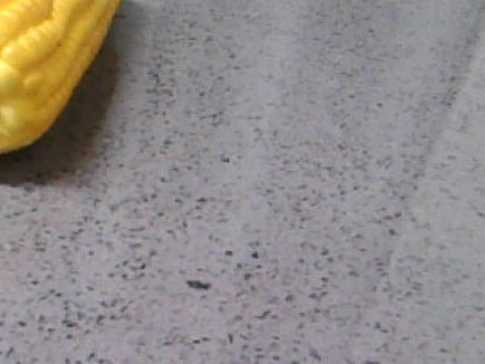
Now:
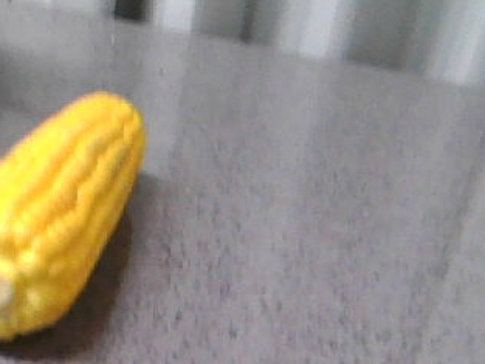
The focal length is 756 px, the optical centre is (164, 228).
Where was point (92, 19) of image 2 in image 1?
out of view
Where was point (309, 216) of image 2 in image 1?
[308, 45]
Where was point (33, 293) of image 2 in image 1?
[6, 107]
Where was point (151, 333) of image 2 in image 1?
[137, 158]
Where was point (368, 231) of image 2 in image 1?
[371, 60]
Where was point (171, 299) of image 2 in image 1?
[159, 125]
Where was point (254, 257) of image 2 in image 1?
[249, 85]
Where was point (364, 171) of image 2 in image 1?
[369, 1]
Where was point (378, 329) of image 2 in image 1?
[380, 155]
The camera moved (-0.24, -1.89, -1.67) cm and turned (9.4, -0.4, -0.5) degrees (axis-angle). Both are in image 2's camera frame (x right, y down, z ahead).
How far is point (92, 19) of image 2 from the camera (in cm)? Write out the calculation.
Match in image 1: out of view, so can't triangulate
Depth by eye ≈ 65.1 cm
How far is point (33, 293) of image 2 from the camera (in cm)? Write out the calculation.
Match in image 1: (6, 107)
Lens distortion: small
Without the rotation = (6, 107) rotated by (-9.4, 0.4, 0.5) degrees = (14, 231)
Shift in y = 231 - 293 = -62 px
Pixels from centre = 231 - 228 = 3 px
Depth = (focal length · move down - pixels from centre · move ahead) / shift = (756 · (-1.89) - 3 · (-1.67)) / (-62) = (-1428.84 - (-5.01)) / (-62) = -1423.83 / (-62) = 23.0 cm
